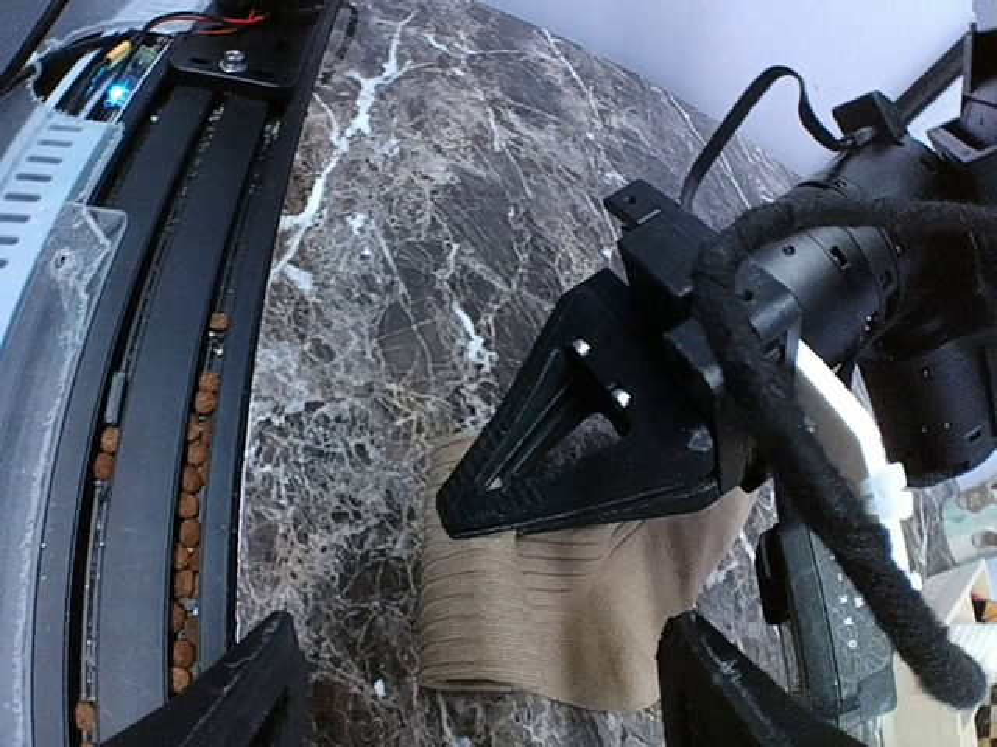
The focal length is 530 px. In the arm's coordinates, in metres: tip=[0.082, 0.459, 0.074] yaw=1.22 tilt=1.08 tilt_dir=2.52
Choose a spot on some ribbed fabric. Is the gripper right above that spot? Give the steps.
Ribbed fabric: at (555, 615)
Spot straight below the gripper: (389, 652)
Gap right in the image ≈ 0.058 m
Gap up in the image ≈ 0.015 m
Image right, in the arm's axes = (cos(yaw), sin(yaw)) = (cos(1.22), sin(1.22)) = (0.344, 0.939)
Image up, in the arm's axes = (-sin(yaw), cos(yaw)) = (-0.939, 0.344)
Move = gap right × image right + gap up × image up = 0.058 × (0.344, 0.939) + 0.015 × (-0.939, 0.344) = (0.006, 0.060) m
New position = tip + move = (0.082, 0.459) + (0.006, 0.060) = (0.088, 0.519) m
Distance to move = √(0.006² + 0.060²) = 0.060 m
Lined up (within 0.02 m)? 0.060 ≥ 0.02, so no
